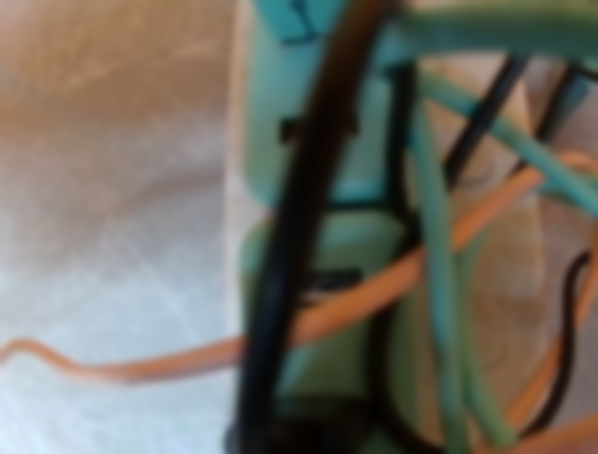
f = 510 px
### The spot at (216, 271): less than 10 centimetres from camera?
nope

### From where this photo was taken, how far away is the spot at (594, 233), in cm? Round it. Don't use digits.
twelve centimetres

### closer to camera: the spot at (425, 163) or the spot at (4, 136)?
the spot at (425, 163)

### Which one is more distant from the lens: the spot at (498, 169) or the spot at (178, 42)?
the spot at (178, 42)

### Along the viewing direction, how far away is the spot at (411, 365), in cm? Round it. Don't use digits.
seven centimetres

